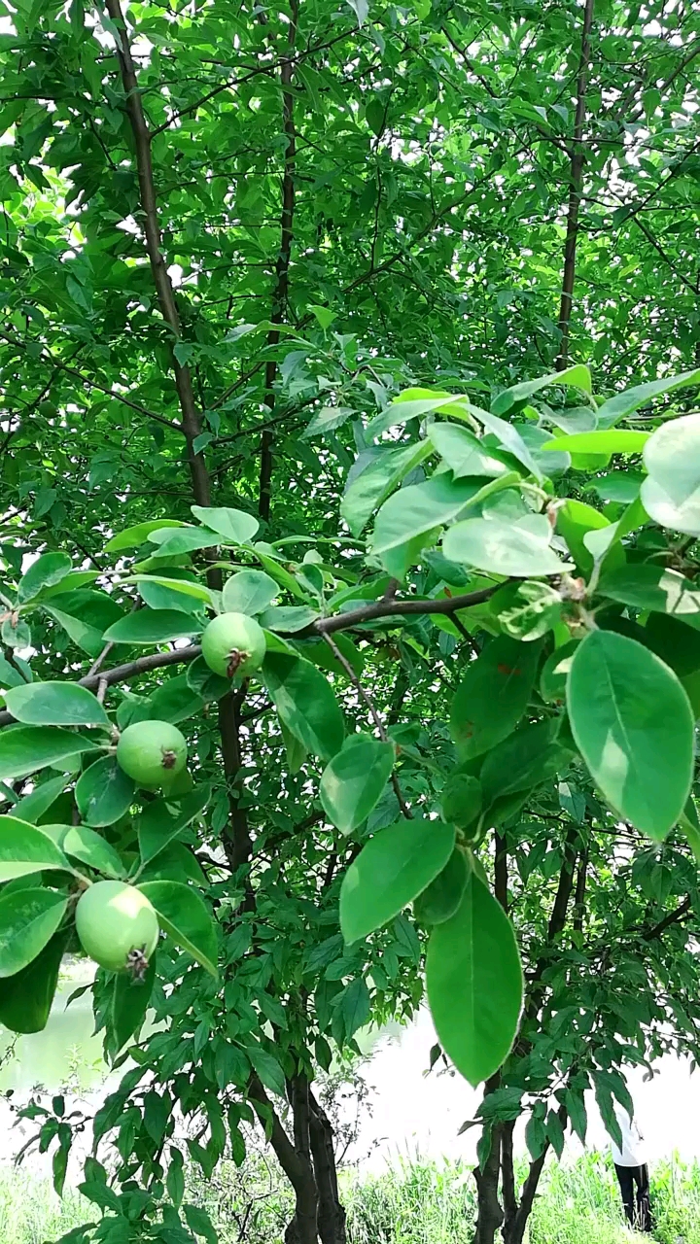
Operator: How far away does the green leaf at x=473, y=984 sit from the point where this was shot?
Robot: 0.422 metres
Operator: Please tell me the depth of the spot at pixel x=494, y=698 as seen from the camera.
Robot: 0.468 metres
Operator: Depth estimate for the green fruit at x=118, y=927, please.
Robot: 0.437 metres
Operator: Along the viewing direction, how far away is the spot at pixel x=482, y=792?
Robot: 0.459 metres
Operator: How far away does the spot at pixel x=76, y=712 sit from the point where this was shot?
Robot: 0.506 metres
